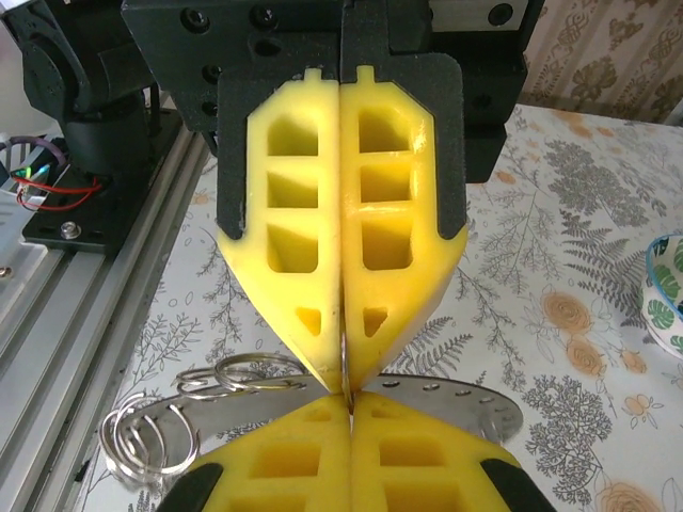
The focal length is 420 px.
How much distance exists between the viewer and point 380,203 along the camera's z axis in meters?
0.085

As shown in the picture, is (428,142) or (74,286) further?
(74,286)

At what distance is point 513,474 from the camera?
0.059 metres

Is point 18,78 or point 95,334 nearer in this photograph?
point 95,334

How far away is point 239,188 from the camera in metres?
0.086

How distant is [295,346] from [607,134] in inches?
24.62

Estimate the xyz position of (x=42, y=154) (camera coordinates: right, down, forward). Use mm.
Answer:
(-282, -95, 384)

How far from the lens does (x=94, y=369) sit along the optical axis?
0.851 ft

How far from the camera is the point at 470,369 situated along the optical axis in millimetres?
291

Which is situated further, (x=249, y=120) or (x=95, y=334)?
(x=95, y=334)

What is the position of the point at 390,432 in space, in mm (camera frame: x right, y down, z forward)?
(8, 31, 72)

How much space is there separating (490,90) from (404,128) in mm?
44

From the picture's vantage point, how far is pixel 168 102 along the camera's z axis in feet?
1.508

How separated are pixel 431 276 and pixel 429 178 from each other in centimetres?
2.0

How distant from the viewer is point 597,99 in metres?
0.662

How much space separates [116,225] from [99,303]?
67 millimetres

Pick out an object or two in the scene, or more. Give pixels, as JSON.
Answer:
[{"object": "flat grey metal band", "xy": [470, 398]}]

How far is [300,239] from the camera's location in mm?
87
